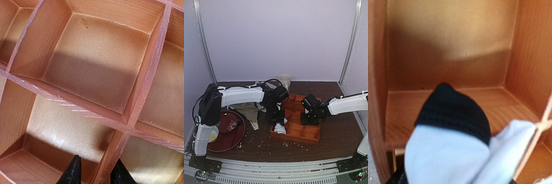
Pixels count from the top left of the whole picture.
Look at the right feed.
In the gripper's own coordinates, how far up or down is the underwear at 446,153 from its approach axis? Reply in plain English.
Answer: Estimate: 3.8 centimetres up.
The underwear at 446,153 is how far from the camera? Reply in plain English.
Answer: 5.8 centimetres, roughly.
